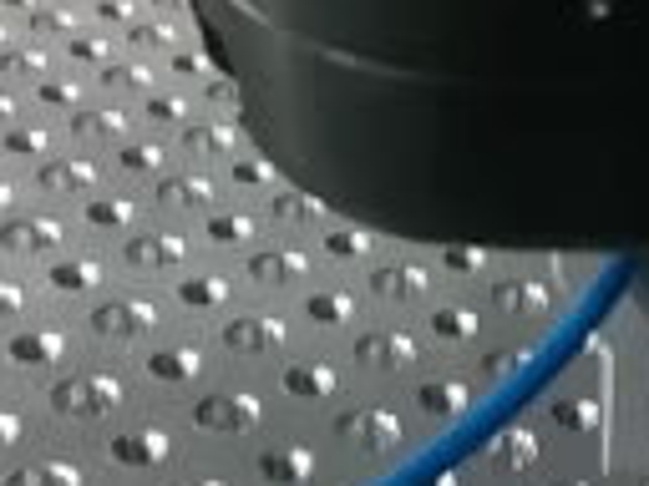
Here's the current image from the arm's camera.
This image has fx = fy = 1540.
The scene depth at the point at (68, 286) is ten inches.
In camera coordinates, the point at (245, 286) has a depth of ten inches.
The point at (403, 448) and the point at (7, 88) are five inches apart.
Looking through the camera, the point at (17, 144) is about eleven inches away.
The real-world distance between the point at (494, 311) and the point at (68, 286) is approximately three inches.
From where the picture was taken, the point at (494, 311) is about ten inches away.
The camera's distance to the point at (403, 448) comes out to nine inches.
